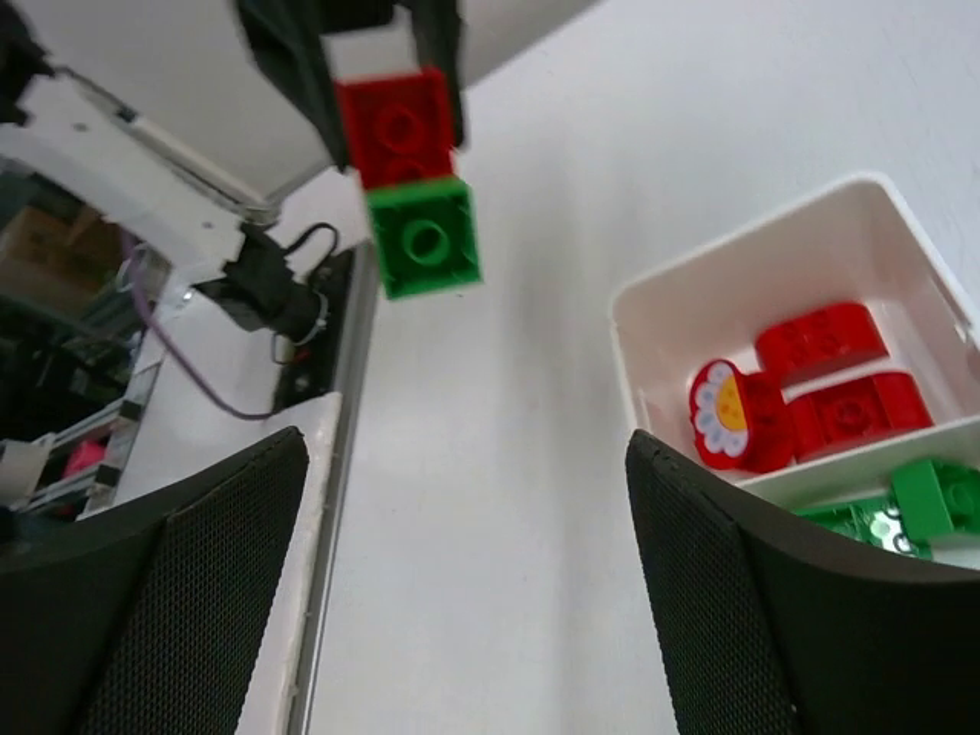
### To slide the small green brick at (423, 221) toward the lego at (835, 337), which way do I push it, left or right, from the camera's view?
right

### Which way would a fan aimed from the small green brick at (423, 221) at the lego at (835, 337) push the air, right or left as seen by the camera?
right

